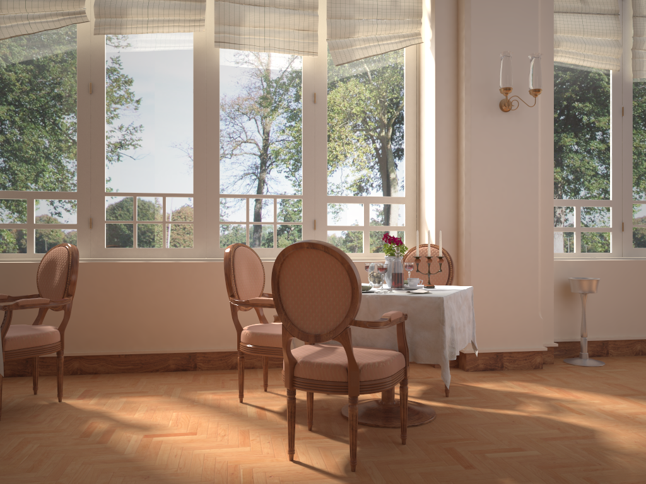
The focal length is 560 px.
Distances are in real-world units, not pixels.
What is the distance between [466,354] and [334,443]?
1.80 metres

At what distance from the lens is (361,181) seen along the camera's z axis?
4462mm

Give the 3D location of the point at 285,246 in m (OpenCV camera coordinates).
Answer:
(-0.29, -0.02, 4.37)

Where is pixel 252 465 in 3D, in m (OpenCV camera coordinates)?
(-0.29, 0.90, 2.31)

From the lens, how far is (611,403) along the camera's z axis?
3.23m

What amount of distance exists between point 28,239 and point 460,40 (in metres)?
3.49

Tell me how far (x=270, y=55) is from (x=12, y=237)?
235cm

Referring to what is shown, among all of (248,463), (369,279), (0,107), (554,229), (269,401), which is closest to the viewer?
(248,463)

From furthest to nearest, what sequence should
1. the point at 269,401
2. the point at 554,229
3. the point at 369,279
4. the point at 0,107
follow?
the point at 554,229 > the point at 0,107 > the point at 269,401 > the point at 369,279

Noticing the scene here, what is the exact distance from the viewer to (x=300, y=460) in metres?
2.37

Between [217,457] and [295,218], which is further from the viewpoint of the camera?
[295,218]

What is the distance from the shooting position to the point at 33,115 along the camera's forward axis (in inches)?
160

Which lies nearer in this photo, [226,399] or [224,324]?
[226,399]

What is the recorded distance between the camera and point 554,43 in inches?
182

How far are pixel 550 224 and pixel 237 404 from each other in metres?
2.74

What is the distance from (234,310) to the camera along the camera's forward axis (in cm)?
327

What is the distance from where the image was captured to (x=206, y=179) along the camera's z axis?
426 cm

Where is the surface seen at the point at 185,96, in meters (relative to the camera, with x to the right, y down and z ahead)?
(-1.04, -1.16, 4.24)

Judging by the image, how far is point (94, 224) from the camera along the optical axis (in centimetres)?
413

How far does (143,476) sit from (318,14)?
3.57 m

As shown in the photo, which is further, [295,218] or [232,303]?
[295,218]

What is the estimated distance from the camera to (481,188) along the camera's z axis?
4083 mm

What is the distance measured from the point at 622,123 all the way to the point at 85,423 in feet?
15.5
